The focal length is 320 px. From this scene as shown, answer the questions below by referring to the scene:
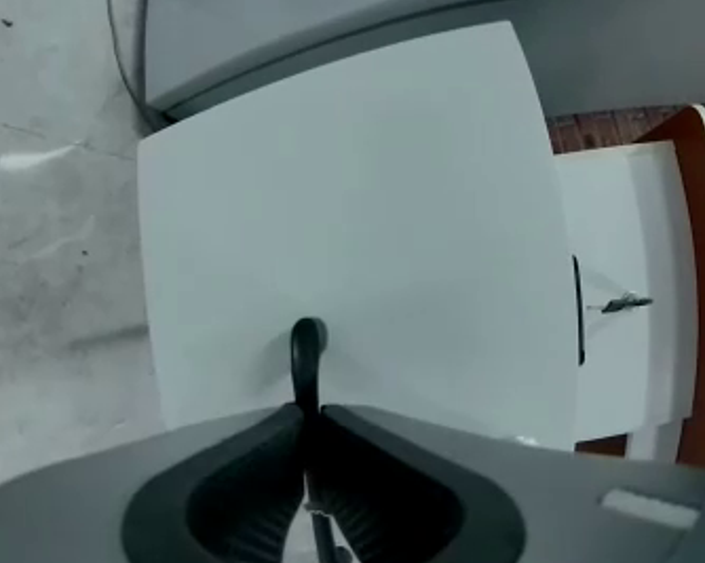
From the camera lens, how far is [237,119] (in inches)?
5.13

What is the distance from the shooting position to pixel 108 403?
0.306 meters

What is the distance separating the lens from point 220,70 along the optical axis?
0.348m

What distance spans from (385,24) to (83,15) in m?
0.443

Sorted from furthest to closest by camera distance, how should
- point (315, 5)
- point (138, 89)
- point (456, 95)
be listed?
1. point (138, 89)
2. point (315, 5)
3. point (456, 95)

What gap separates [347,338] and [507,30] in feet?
0.513

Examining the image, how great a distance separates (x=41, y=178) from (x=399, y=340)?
0.405m

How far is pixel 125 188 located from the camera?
0.363 meters

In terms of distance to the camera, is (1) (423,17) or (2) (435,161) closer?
(2) (435,161)

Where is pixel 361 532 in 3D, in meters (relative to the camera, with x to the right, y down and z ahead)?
(0.005, 0.075, 0.083)

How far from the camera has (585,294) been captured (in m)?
0.305

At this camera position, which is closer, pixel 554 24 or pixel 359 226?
pixel 359 226

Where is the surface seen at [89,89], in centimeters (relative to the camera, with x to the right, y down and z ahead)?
(-35.3, -25.9, 30.2)

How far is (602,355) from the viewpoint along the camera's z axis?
1.000 ft

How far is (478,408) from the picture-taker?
129 millimetres

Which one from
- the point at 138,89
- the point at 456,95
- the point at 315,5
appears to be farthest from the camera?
the point at 138,89

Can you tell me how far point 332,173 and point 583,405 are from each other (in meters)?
0.375

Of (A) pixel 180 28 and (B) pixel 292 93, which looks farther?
(A) pixel 180 28

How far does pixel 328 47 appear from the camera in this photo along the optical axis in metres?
0.353

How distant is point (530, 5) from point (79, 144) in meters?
0.605

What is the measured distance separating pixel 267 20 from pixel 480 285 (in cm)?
40.9

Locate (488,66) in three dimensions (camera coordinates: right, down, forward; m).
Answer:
(0.061, -0.090, 0.116)

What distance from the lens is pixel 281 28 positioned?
1.025 feet
